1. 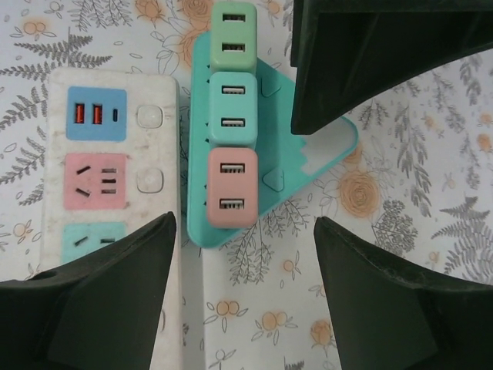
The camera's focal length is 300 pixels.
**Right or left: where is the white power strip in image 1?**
left

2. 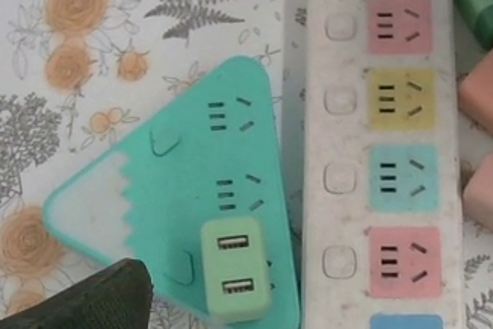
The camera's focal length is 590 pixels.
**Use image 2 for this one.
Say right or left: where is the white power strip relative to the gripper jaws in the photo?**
right

